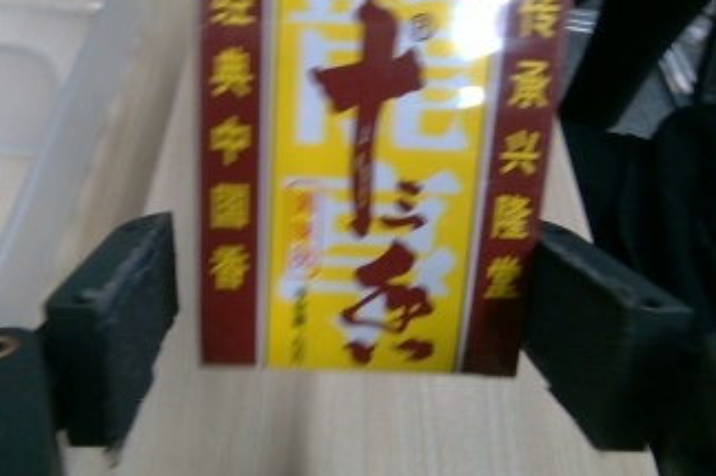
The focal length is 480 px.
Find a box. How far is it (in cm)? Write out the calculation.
Location: (380, 158)
Edges: (203, 152), (544, 163)
Size in the image = sqrt((544 - 203)^2 + (163 - 152)^2) = 341 px
Physical size: about 5.7 cm
Depth = focal length * physical size / size in the image = 480 * 5.7 / 341 = 8.0 cm
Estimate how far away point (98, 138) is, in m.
0.23
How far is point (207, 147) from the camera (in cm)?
8.1
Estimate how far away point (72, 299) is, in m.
0.07
